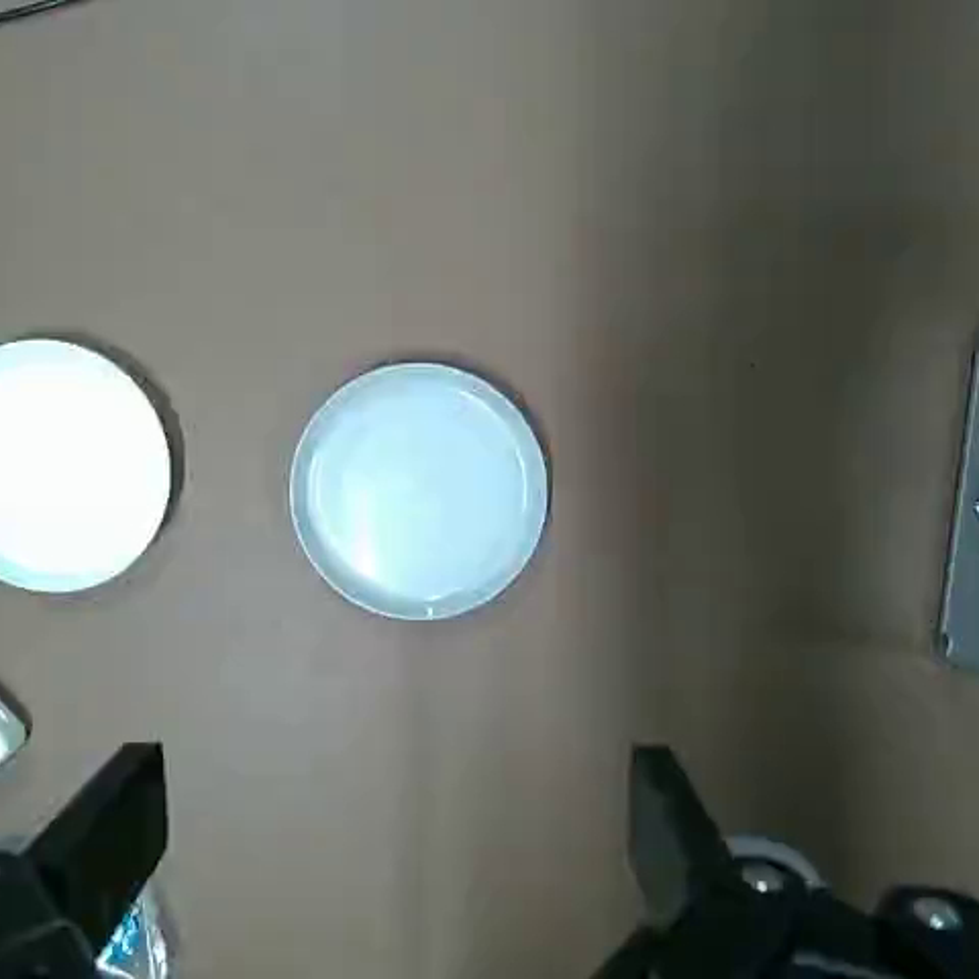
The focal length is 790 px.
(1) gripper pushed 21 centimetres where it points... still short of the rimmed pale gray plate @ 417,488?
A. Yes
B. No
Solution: A. Yes
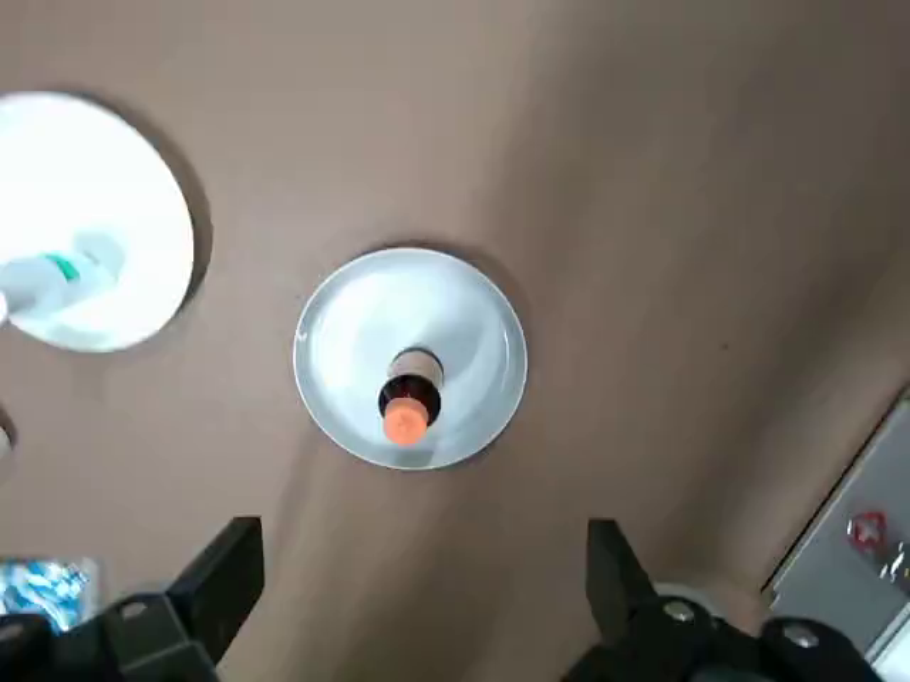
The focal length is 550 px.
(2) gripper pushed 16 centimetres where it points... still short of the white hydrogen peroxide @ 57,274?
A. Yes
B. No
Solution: A. Yes
